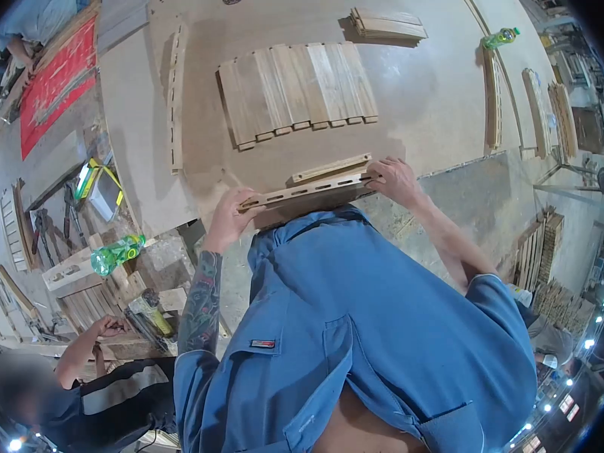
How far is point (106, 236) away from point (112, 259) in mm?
368

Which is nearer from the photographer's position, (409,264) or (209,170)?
(409,264)

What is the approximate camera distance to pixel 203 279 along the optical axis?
38.5 cm

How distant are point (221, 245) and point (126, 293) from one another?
51.3 cm

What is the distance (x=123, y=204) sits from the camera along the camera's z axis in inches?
22.11

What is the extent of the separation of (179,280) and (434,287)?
0.685 meters

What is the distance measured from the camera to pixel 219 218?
1.404ft

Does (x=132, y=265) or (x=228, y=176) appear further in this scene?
(x=132, y=265)

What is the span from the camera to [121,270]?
1.874ft

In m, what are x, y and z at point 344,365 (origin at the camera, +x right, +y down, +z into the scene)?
(0.037, 0.114, 0.165)

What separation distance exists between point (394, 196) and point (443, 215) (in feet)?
0.365

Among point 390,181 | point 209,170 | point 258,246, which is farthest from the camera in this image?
point 258,246

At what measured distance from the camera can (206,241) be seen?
16.62 inches

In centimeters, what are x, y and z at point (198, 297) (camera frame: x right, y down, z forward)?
(-18.4, 12.7, 36.9)

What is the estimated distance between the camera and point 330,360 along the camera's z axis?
7.14 inches

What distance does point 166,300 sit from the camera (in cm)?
60.1

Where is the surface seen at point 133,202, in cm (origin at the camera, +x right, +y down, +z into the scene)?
(-48.1, -6.9, 53.2)

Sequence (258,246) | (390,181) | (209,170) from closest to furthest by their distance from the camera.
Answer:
(390,181) < (209,170) < (258,246)

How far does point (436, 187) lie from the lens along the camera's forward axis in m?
1.570

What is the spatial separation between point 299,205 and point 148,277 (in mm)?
549

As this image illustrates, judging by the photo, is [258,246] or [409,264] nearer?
[409,264]

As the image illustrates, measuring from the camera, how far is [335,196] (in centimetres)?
52.8

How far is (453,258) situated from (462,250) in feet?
0.077
